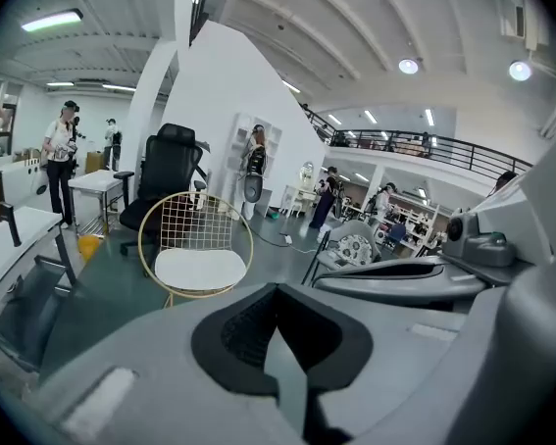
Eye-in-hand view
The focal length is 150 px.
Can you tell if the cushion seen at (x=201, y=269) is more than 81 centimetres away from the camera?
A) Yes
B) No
B)
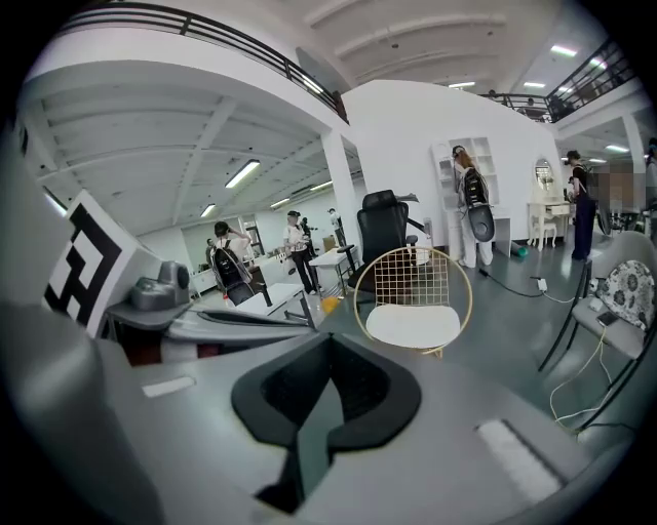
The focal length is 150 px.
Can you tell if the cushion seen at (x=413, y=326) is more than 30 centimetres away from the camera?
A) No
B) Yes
B)
